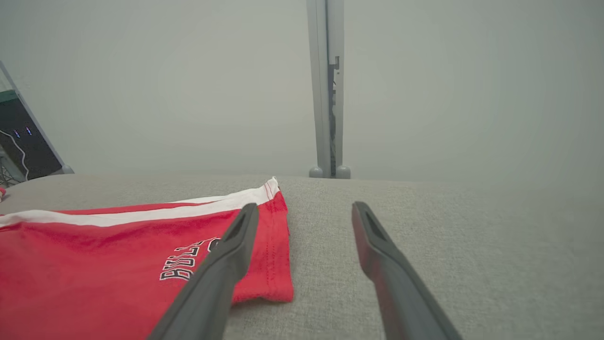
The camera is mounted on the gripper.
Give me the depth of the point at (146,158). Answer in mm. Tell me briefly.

Around 754 mm.

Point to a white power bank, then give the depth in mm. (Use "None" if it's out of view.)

None

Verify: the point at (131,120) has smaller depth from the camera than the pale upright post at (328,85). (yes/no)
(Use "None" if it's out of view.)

No.

